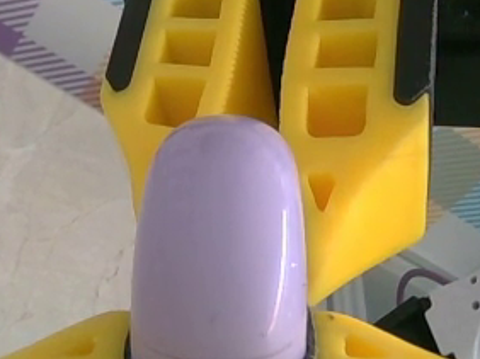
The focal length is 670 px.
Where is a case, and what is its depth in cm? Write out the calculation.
Position in the image: (218, 271)
Edges: (131, 305), (307, 305)
Span in the image = 307 - 131 = 176 px
Real span ~ 1.9 cm
Depth = focal length * real span / span in the image = 670 * 1.9 / 176 = 7.2 cm
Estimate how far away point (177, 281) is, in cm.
6.9
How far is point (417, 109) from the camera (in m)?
0.11
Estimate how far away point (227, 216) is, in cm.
7.0
